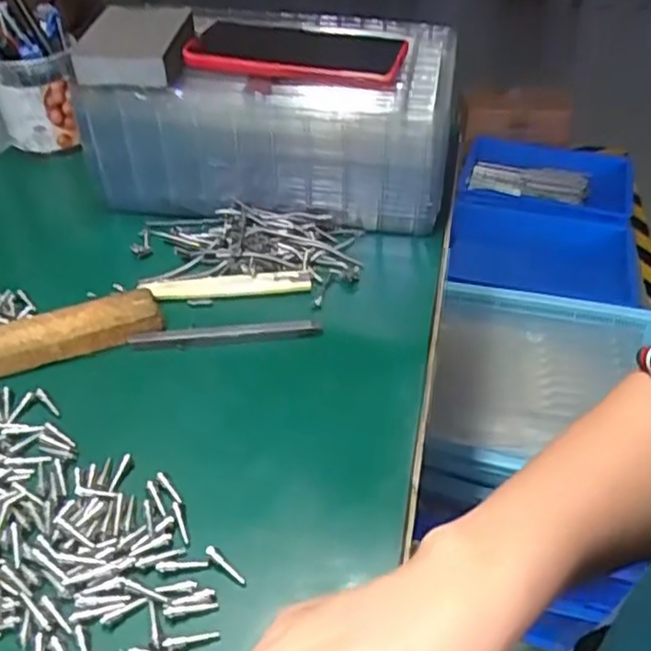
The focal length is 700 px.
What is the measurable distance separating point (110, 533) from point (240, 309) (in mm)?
189

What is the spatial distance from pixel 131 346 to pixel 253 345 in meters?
0.08

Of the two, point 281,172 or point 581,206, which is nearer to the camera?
point 281,172

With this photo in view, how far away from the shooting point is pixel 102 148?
534mm

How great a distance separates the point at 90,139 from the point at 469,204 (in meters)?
1.21

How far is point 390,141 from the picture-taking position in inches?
19.54

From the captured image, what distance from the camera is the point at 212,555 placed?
0.34 meters

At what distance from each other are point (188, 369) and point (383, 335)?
14.1 cm

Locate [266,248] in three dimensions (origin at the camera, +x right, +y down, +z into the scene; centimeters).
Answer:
(-4.4, -5.6, 51.9)

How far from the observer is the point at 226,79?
0.52m

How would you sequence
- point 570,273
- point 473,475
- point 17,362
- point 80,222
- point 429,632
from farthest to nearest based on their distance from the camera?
point 570,273 → point 473,475 → point 80,222 → point 17,362 → point 429,632

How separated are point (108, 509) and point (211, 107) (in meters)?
0.28

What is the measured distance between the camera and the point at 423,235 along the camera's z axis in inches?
21.90

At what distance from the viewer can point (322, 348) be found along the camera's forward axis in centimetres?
46.1

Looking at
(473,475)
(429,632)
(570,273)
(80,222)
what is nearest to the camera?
(429,632)

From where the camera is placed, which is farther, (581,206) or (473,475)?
(581,206)

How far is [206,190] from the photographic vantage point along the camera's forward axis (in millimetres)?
545

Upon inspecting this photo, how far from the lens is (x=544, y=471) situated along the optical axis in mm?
336

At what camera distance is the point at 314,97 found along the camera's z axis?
50.3 cm

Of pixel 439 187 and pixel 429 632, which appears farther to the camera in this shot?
pixel 439 187

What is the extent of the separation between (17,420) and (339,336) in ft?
0.67

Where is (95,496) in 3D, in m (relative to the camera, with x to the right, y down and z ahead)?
(-0.119, 0.088, 0.360)

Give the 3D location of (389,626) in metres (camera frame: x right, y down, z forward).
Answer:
(0.023, 0.106, 0.245)
